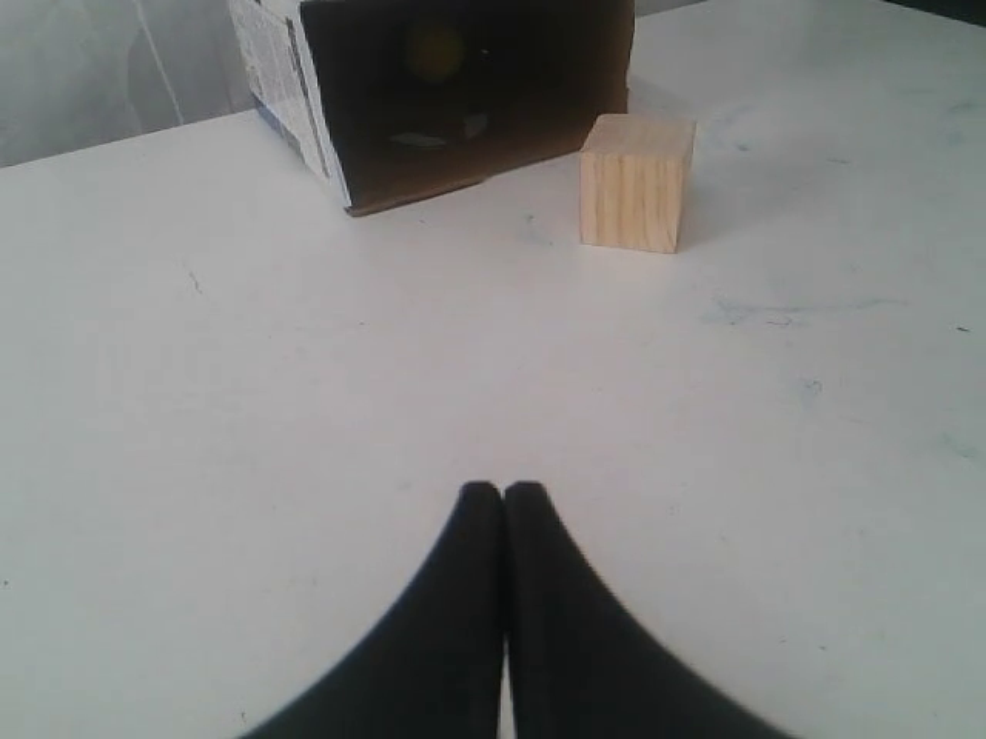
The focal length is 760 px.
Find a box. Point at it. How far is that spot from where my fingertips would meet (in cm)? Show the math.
Where the fingertips would meet: pixel (500, 536), depth ~ 12.0 cm
Box: pixel (395, 131), depth ~ 60.7 cm
Ahead = object depth - fingertip depth = 60.7 - 12.0 = 48.7 cm
Right of the fingertips ~ -7.8 cm
Down from the fingertips ~ -19.4 cm
Total distance = sqrt(ahead**2 + right**2 + down**2) = sqrt(48.7**2 + (-7.8)**2 + (-19.4)**2) = 53.0 cm
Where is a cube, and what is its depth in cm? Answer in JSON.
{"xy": [635, 154], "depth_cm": 43.1}
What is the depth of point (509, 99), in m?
0.633
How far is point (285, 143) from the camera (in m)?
0.614
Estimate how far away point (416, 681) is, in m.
0.068
